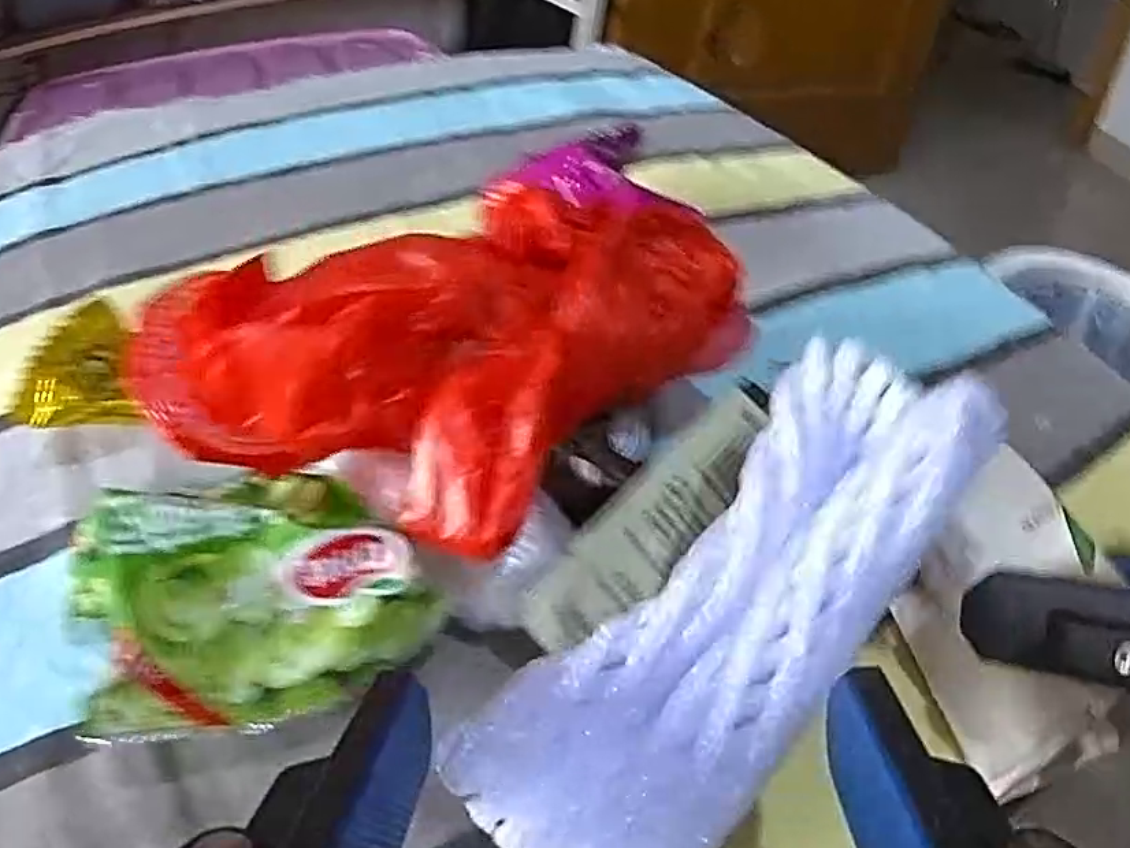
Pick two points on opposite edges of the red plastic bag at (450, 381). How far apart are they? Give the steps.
True span ≈ 5.6 cm
Endpoints: (406, 235), (501, 548)
Span in the image = √((501 − 406)² + (548 − 235)²) = 327 px
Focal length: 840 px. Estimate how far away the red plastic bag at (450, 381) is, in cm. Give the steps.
Depth = focal length × true span ÷ span in the image = 840 × 5.6 ÷ 327 = 14.4 cm
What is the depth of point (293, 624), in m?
0.127
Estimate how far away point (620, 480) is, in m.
0.176
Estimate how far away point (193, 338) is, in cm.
13.1
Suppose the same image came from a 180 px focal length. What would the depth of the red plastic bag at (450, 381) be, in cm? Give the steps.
Depth = focal length × true span ÷ span in the image = 180 × 5.6 ÷ 327 = 3.1 cm
